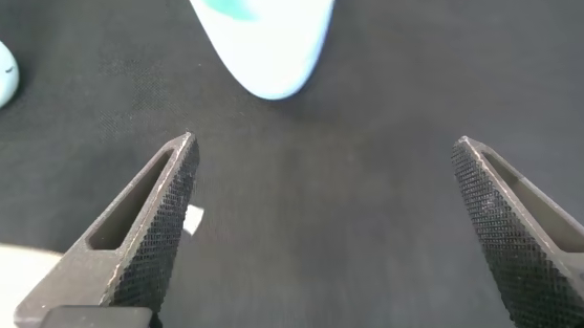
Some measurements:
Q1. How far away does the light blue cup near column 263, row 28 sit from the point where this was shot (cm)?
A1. 14.5

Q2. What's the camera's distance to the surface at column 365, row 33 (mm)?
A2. 259

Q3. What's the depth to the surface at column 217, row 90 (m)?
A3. 0.247

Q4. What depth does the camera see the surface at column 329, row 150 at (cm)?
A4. 23.3

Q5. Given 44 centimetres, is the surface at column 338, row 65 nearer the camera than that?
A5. Yes.

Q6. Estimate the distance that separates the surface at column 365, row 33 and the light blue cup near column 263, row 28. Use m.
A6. 0.140

